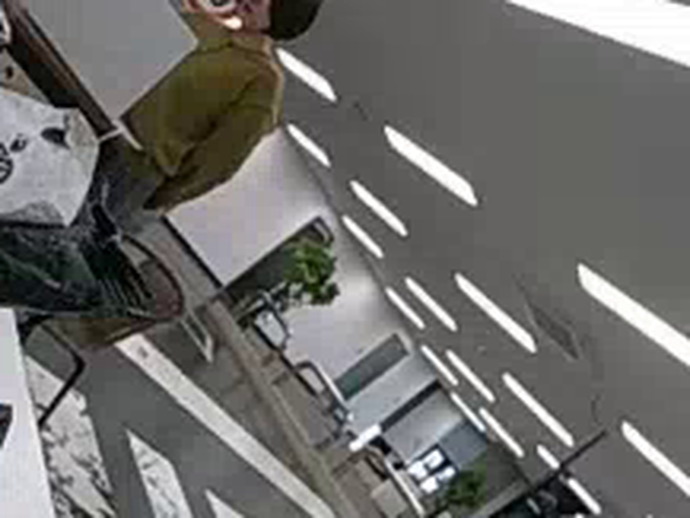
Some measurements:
**depth from camera for the spot at (170,20)
Give it in centimeters. Tell me briefly.**
It's 129 centimetres away.

**what is distance of the spot at (586,87) to the camera
Give it in centimeters. Tell me briefly.**
Depth: 350 centimetres.

**Straight-line distance, the spot at (634,65) to the spot at (586,87) (centimeters)? Tell me briefly.**
42 centimetres or so.

**How far back from the lens is the spot at (259,176) (centimeters)? Tell me briefly.**
About 742 centimetres.

**Could you estimate how far the spot at (561,214) is from the camera (centimeters)? Tell me briefly.**
Depth: 474 centimetres.

